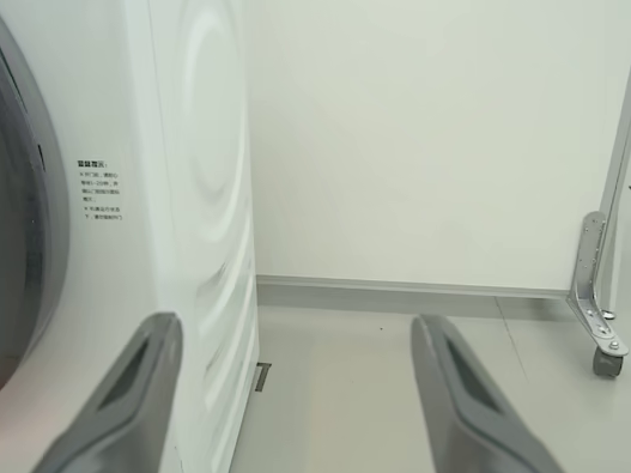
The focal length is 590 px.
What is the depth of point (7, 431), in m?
0.527
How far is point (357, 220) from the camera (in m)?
1.012
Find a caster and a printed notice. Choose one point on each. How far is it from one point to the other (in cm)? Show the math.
Caster: pixel (605, 363), depth ~ 86.1 cm
Printed notice: pixel (99, 180), depth ~ 40.8 cm
Offset in the image plane ~ 63.5 cm
Depth offset = 86.1 - 40.8 = 45.3 cm
Total distance = sqrt(offset in the image plane**2 + depth offset**2) = sqrt(63.5**2 + 45.3**2) = 78.0 cm
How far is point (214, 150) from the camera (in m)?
0.575
